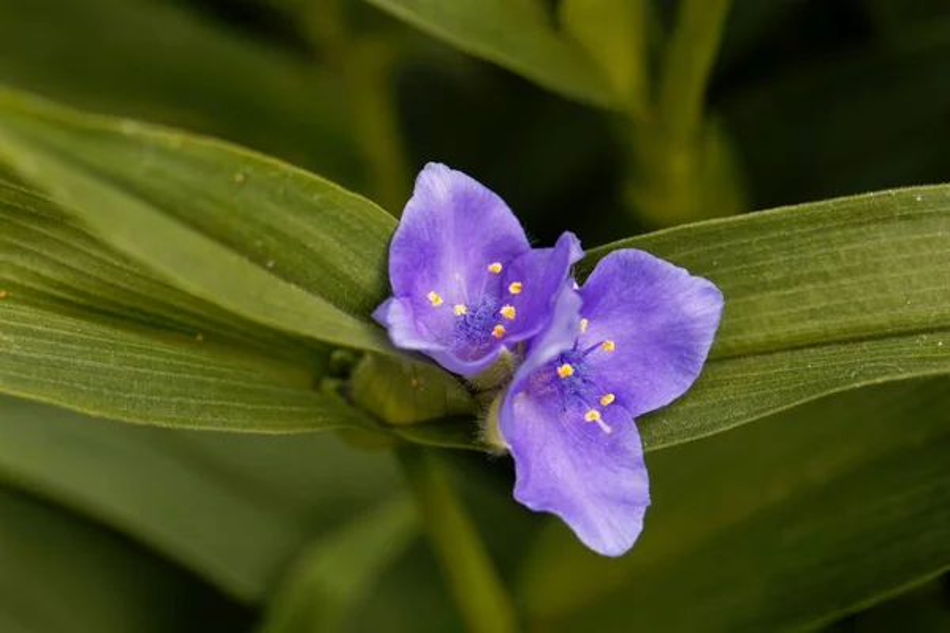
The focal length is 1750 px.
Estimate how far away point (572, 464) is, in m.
0.20
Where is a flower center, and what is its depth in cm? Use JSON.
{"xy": [577, 382], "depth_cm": 20.8}
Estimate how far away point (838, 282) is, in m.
0.21
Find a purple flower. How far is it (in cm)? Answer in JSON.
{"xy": [604, 393], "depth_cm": 20.9}
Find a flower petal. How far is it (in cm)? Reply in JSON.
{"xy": [578, 469], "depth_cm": 20.2}
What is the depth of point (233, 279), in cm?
18.4
